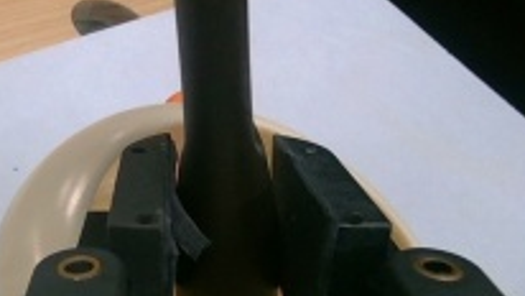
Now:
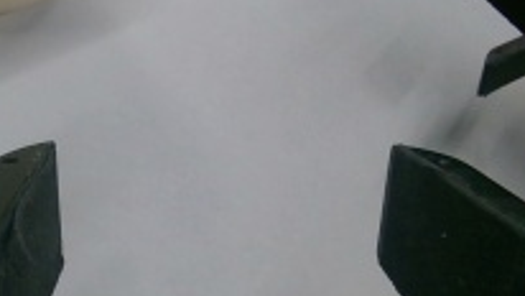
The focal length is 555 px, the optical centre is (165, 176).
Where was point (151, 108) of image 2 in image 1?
out of view
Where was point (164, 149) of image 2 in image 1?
out of view
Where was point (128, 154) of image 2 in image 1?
out of view
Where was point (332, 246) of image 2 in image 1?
out of view
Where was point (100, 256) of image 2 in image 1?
out of view
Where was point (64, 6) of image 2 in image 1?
out of view
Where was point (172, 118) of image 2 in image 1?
out of view
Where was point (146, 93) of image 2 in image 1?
out of view
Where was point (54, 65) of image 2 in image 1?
out of view
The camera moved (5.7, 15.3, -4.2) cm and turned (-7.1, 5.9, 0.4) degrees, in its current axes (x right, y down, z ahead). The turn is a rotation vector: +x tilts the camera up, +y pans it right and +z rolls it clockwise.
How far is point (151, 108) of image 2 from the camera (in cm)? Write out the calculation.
In image 1: out of view, so can't triangulate
Depth: about 22.9 cm
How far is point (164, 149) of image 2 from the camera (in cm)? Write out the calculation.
In image 1: out of view, so can't triangulate
Depth: about 22.1 cm
